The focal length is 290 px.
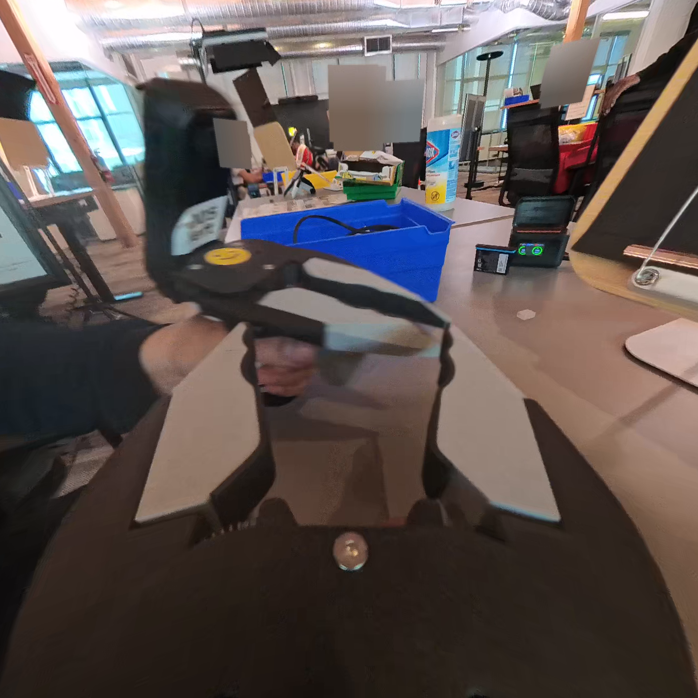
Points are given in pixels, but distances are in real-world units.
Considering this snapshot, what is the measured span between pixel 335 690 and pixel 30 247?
728 millimetres

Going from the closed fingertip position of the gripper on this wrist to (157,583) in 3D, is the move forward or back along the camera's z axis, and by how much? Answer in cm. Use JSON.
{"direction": "back", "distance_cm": 10.7}

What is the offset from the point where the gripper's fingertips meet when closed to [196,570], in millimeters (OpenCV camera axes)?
(-24, 50, -106)

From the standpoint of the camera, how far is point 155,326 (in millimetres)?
228

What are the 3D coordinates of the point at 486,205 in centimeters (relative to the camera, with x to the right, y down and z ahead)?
(39.2, -41.1, 83.7)

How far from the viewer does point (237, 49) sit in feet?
4.055

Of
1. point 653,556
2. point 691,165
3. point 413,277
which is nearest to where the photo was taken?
point 653,556

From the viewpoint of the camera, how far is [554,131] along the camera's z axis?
72.77 inches

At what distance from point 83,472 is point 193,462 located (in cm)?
156.1

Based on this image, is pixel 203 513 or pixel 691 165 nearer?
pixel 203 513

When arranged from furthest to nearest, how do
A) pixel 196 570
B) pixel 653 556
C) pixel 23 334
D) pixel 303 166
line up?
pixel 303 166 > pixel 23 334 > pixel 653 556 > pixel 196 570

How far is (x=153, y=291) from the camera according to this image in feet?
9.127

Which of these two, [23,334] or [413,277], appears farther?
[413,277]

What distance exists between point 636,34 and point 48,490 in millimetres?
8411

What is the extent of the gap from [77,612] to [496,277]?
49.8cm

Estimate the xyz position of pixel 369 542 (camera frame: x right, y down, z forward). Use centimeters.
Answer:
(0.4, 3.4, 5.1)

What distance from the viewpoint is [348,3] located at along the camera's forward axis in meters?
4.664

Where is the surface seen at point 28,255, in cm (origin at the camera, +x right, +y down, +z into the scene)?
(-53.8, -15.7, 49.2)

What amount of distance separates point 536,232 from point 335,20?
704.4 cm

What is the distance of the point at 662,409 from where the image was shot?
0.218 m

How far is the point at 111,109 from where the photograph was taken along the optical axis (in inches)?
186.48

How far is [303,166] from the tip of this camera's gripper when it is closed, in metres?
1.526

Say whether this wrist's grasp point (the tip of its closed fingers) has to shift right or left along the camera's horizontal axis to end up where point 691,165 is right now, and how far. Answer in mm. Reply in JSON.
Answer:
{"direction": "right", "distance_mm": 232}

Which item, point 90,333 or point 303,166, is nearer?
point 90,333

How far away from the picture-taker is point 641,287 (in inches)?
7.74

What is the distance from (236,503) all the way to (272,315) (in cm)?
10.1

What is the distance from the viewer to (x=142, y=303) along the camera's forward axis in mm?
2565
